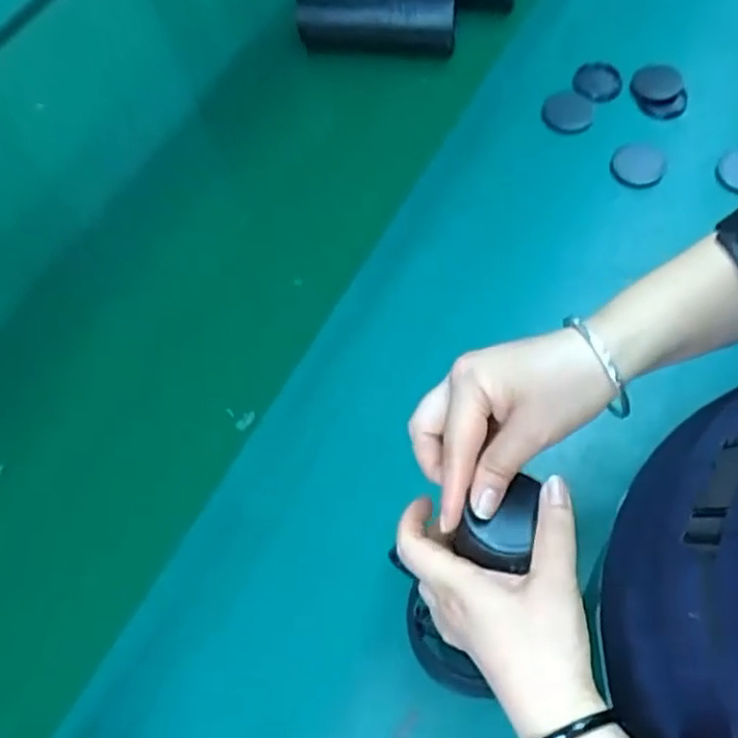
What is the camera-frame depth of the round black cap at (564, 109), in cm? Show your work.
Edge pixels: (541, 112), (593, 112)
Actual size across the view ≈ 5.2 cm
Apparent size = 593 − 541 = 52 px
Focal length ≈ 720 px
Distance = focal length × actual size ÷ apparent size = 720 × 5.2 ÷ 52 = 72.0 cm
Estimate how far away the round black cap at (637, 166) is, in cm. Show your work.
Edge pixels: (609, 165), (666, 165)
Actual size across the view ≈ 5.5 cm
Apparent size = 666 − 609 = 57 px
Distance = focal length × actual size ÷ apparent size = 720 × 5.5 ÷ 57 = 69.5 cm
